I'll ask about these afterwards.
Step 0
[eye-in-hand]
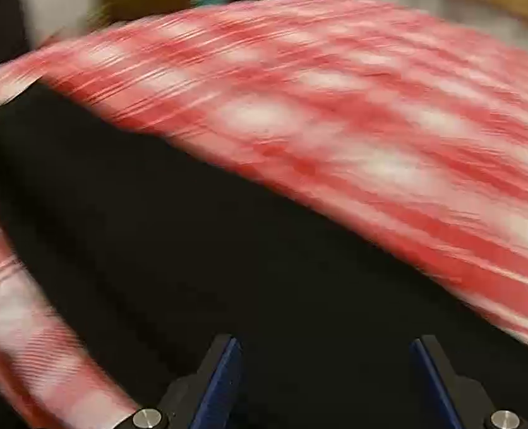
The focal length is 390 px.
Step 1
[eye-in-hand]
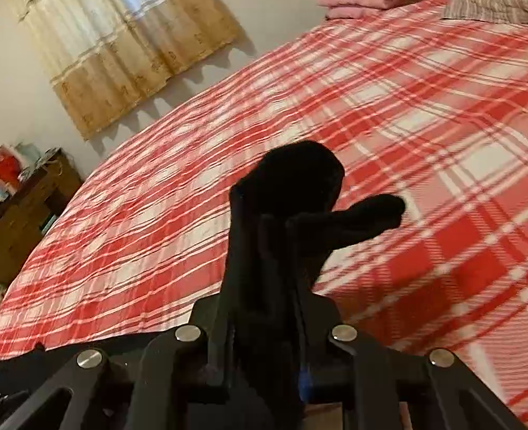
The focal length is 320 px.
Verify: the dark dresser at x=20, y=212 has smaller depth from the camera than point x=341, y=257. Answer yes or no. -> no
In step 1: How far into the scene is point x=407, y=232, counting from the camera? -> ~22.9 cm
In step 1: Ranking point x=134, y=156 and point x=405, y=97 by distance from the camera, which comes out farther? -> point x=134, y=156
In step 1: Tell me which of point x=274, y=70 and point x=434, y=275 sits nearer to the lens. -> point x=434, y=275
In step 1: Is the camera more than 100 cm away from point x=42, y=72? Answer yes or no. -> yes
